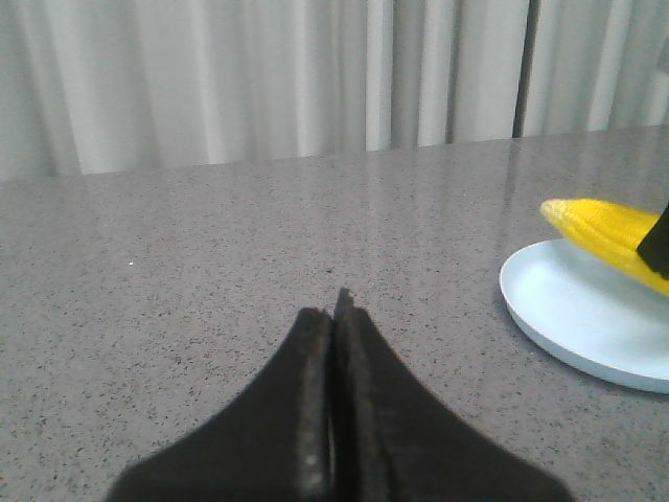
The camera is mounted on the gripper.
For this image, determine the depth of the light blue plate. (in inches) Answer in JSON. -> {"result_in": 15.4}
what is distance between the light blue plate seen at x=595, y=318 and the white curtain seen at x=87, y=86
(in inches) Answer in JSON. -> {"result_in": 25.1}
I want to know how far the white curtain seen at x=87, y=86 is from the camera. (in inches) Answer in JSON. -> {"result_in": 26.3}
